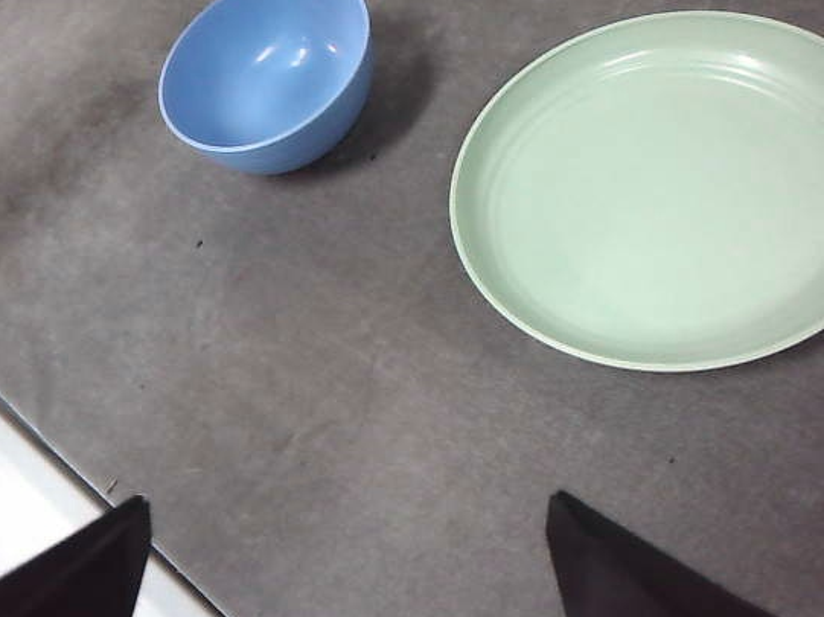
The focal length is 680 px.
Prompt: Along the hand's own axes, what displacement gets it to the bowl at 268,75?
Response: 5.4 centimetres to the left / 7.8 centimetres up / 39.9 centimetres forward

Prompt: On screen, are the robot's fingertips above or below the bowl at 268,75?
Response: Below

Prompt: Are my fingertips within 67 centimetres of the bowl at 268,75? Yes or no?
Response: Yes

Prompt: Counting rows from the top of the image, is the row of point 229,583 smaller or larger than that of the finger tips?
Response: Larger

